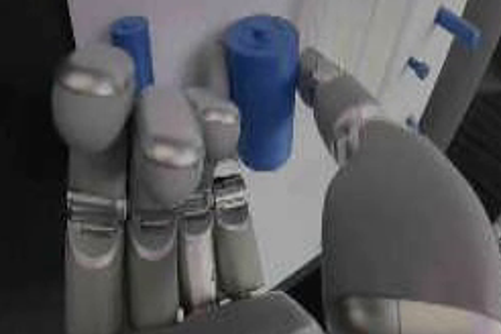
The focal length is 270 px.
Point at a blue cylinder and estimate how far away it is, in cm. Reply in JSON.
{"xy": [261, 51], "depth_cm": 11.2}
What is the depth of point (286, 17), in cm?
13.7
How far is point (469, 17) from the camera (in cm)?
30.1
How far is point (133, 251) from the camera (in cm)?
8.1
